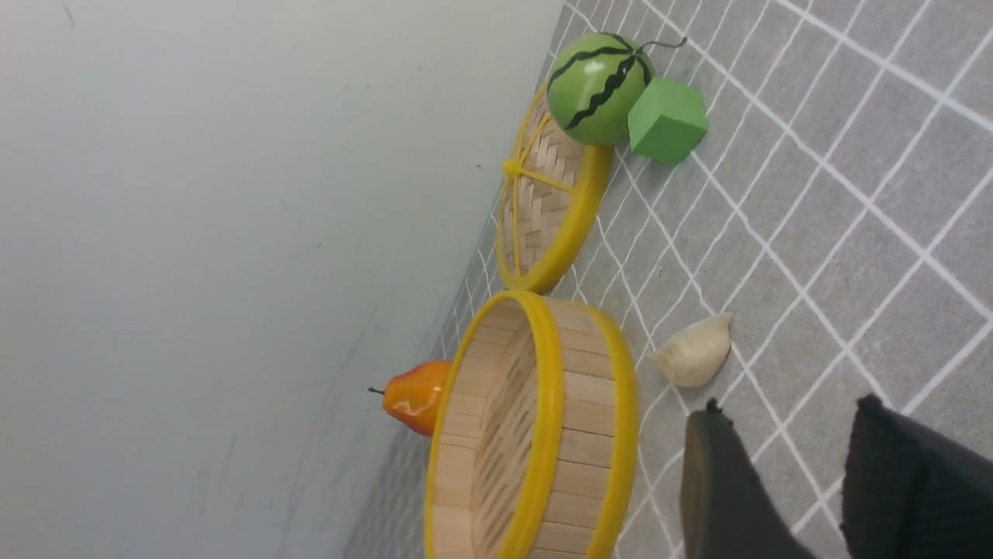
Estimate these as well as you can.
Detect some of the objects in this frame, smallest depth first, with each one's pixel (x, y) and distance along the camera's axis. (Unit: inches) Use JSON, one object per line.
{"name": "garlic clove", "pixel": [694, 355], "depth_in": 14.4}
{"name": "bamboo steamer basket", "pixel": [534, 447], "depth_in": 16.0}
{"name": "green cube", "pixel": [668, 119], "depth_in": 16.6}
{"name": "green striped watermelon", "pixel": [595, 81], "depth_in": 18.4}
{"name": "bamboo steamer basket", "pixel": [555, 185], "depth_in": 22.9}
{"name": "orange pear", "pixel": [413, 397], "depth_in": 27.9}

